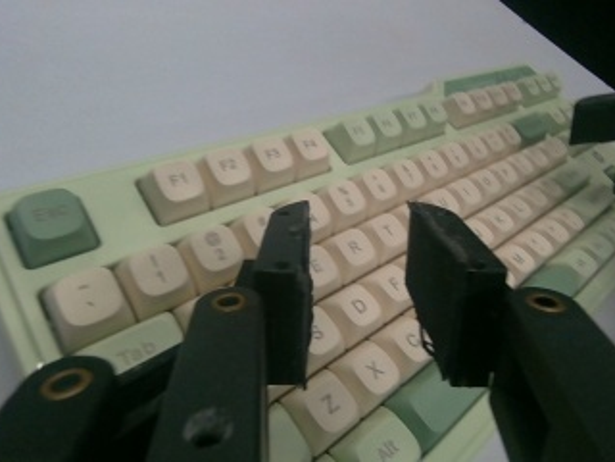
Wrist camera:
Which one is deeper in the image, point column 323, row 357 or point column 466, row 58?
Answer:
point column 466, row 58
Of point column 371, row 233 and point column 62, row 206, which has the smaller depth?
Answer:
point column 62, row 206
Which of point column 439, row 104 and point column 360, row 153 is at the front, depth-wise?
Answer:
point column 360, row 153
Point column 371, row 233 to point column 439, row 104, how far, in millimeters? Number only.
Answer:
101
